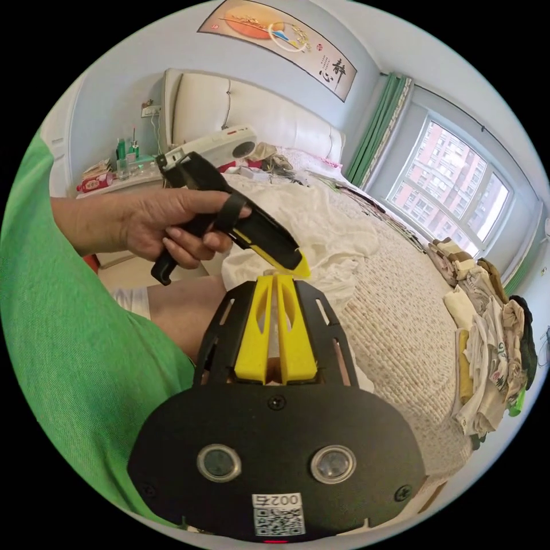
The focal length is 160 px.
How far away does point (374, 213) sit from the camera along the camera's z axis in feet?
3.769

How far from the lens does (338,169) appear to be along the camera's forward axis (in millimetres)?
1926

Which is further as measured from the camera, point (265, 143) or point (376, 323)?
point (265, 143)

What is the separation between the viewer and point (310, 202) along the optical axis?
539 mm

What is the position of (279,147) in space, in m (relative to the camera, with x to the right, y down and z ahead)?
(0.020, -1.247, 1.231)

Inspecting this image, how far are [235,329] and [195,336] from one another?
236 mm

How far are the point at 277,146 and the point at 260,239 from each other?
5.300 ft

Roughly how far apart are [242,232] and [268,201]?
39.3 centimetres

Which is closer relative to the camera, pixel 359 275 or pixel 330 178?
pixel 359 275

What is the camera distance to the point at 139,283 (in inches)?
34.45

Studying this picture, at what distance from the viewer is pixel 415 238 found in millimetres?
1040

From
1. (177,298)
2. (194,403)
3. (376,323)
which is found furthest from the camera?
(376,323)

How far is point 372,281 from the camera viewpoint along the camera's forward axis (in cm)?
41.2

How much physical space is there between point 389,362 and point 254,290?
371mm

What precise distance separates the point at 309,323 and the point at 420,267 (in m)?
1.005

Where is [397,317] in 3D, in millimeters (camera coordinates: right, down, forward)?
(308, 98, 335)

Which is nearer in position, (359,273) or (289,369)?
(289,369)

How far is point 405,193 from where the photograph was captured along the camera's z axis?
2160mm

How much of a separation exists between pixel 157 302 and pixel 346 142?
10.653ft

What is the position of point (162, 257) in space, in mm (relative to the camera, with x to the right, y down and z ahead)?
(-126, -24, 149)

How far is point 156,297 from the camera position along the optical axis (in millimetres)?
259

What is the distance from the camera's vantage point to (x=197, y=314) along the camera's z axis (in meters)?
0.276

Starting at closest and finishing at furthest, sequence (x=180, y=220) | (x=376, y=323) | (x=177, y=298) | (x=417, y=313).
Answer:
1. (x=180, y=220)
2. (x=177, y=298)
3. (x=376, y=323)
4. (x=417, y=313)
